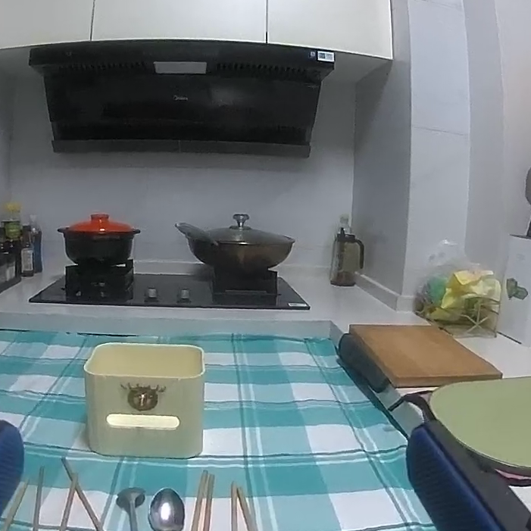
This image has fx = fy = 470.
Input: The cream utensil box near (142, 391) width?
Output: 152 millimeters
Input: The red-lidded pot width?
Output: 201 millimeters
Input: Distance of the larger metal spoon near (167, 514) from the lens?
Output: 463 millimeters
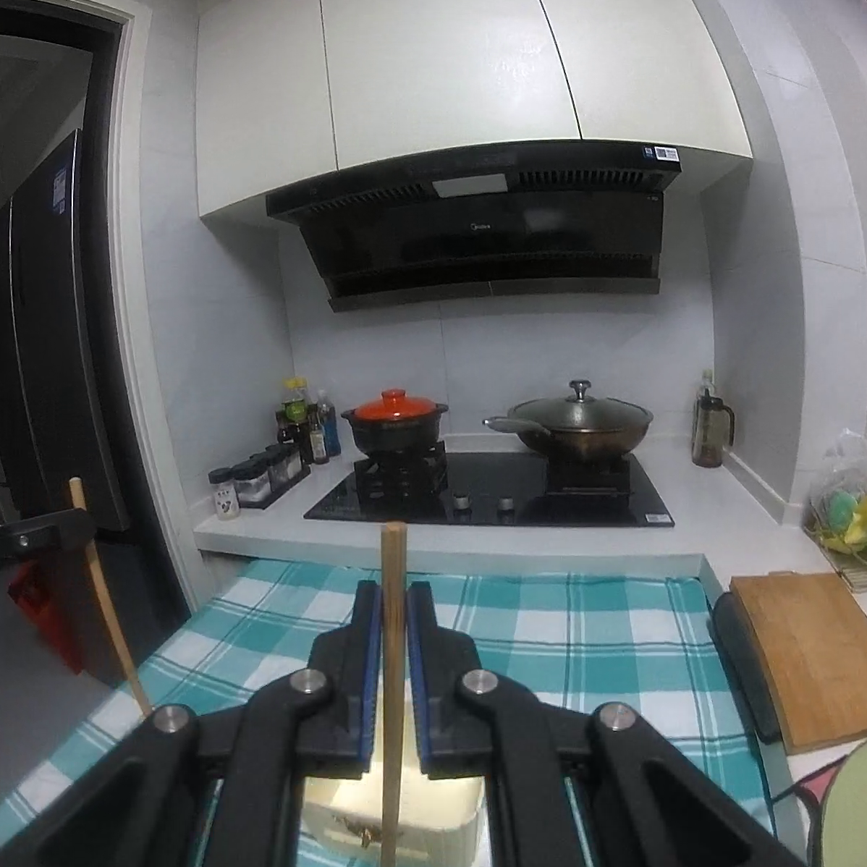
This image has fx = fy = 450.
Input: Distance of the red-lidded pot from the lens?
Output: 949 millimeters
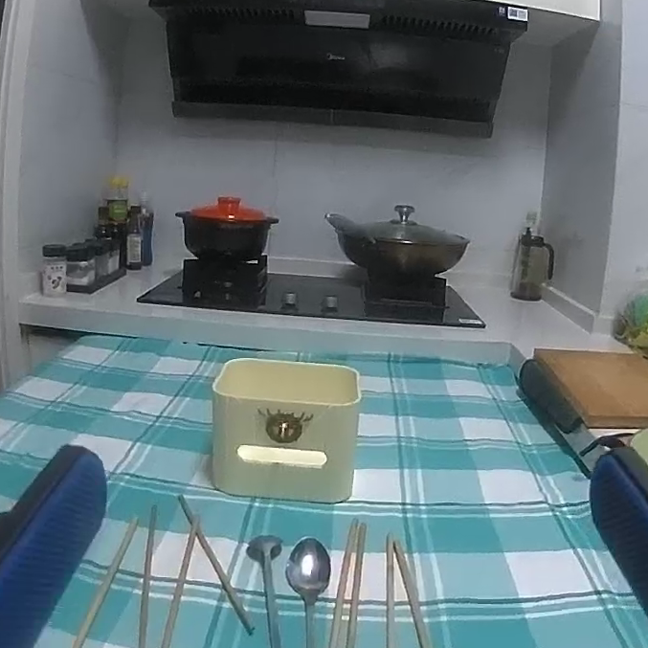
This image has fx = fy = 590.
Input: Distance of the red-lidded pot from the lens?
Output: 1322 millimeters
